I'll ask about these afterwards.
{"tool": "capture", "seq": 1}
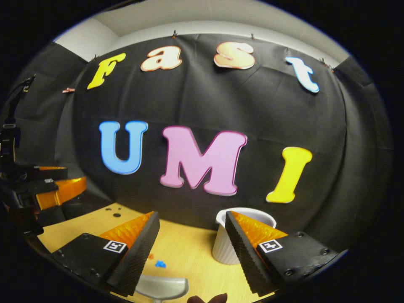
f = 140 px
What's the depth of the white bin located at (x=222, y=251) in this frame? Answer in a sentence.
It's 338 mm away.
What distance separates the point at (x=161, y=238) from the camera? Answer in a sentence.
It's roughly 506 mm from the lens.
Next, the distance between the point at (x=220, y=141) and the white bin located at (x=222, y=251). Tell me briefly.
465 mm or so.
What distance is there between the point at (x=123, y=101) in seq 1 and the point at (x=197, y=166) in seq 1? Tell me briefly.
About 505 mm, straight-line.
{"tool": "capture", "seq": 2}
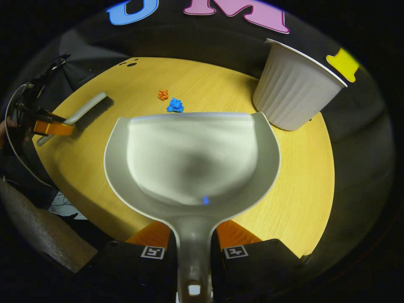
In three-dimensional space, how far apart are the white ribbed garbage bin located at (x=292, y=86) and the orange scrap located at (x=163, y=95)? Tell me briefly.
Roughly 328 mm in a straight line.
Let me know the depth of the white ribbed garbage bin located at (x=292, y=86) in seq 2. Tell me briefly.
About 198 mm from the camera.
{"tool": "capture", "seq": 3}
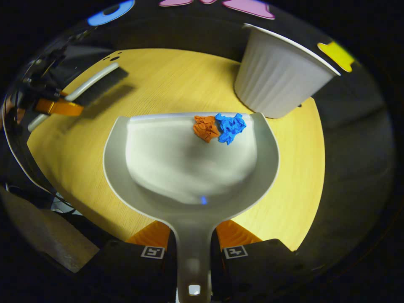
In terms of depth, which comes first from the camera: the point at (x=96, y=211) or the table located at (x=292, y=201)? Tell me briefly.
Should be the point at (x=96, y=211).
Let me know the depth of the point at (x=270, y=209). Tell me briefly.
239 mm or so.
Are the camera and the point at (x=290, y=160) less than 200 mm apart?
no
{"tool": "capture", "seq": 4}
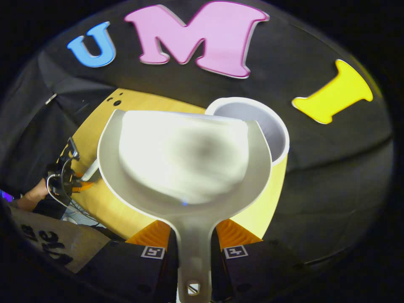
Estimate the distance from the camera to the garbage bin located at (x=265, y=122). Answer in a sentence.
The camera is 399 mm from the garbage bin located at (x=265, y=122).
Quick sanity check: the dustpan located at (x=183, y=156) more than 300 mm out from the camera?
no
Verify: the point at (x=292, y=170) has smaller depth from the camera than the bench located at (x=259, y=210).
no
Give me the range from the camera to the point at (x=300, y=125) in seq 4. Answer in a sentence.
The point at (x=300, y=125) in seq 4 sits about 392 mm away.
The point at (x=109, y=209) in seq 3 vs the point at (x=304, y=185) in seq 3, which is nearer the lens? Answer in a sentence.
The point at (x=109, y=209) in seq 3 sits closer.
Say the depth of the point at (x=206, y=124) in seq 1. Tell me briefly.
About 518 mm from the camera.
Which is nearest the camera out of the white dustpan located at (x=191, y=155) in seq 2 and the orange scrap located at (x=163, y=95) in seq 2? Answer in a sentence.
The closer one is the white dustpan.
